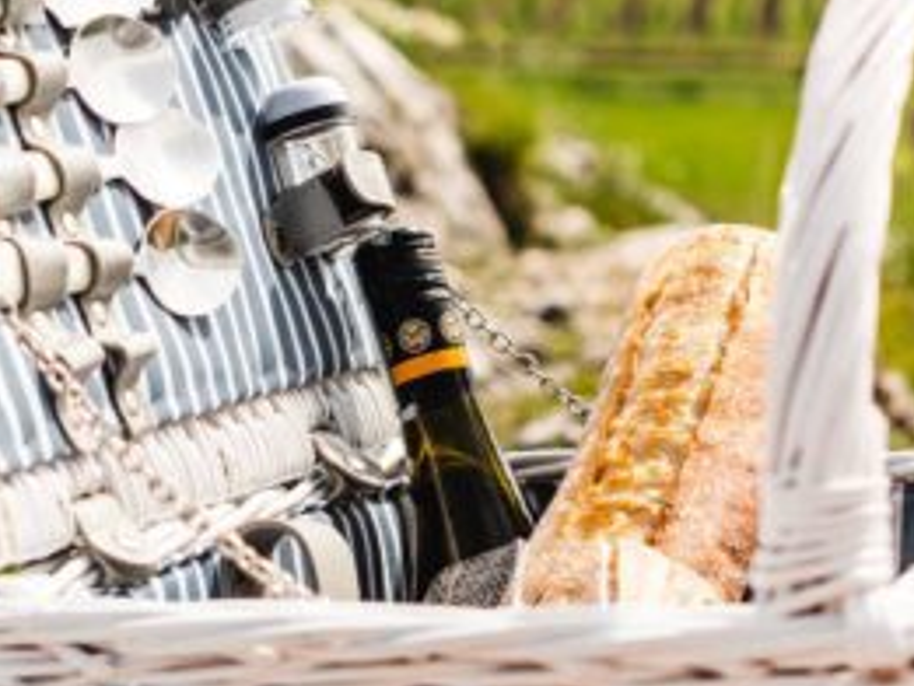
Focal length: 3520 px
Question: Kindly provide the distance between the baguette in basket at pixel (x=670, y=439) and pixel (x=225, y=670).
Answer: 0.29 m

Question: What's nearer the camera in this picture, pixel (x=26, y=635) or the baguette in basket at pixel (x=670, y=439)?
Answer: Pixel (x=26, y=635)

Question: Given 0.7 m, is pixel (x=712, y=400) nearer the camera than that?
Answer: No

Question: how far away is pixel (x=712, y=400) from pixel (x=653, y=439)
Answer: 0.03 m

Question: What's the distance from my viewpoint to pixel (x=225, y=670)?
Answer: 0.96 m

